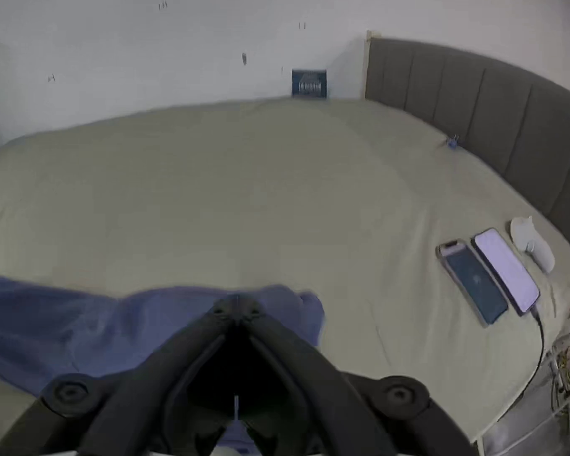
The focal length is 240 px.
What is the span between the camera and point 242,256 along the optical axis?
298mm

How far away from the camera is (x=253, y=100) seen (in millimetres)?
891

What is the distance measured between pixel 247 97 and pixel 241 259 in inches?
36.93

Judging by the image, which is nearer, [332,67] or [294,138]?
[294,138]

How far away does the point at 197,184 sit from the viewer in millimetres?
402

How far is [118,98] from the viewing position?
2.592ft

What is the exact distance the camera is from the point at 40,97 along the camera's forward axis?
0.61m

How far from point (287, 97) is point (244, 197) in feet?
2.62

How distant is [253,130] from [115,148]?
397 mm

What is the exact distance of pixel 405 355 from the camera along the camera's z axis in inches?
8.62

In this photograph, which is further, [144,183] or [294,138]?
[294,138]

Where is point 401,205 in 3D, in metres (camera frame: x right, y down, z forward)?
(0.204, -0.032, 0.389)

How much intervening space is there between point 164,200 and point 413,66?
90.6cm

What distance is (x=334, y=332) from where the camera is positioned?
0.24 meters

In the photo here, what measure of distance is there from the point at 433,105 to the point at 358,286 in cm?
69.6

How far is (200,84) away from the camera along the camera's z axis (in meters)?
0.87

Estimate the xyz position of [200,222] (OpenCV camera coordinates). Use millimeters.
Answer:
(-123, -6, 333)

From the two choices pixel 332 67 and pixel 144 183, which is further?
pixel 332 67

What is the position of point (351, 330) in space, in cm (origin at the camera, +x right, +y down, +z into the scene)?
(7.4, 11.0, 24.1)

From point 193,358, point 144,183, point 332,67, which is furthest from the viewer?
point 332,67

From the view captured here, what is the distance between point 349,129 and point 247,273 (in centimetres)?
53.4

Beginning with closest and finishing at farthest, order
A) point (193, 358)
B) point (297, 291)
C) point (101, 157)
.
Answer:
point (193, 358)
point (297, 291)
point (101, 157)

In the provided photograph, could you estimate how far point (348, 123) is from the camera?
671 mm
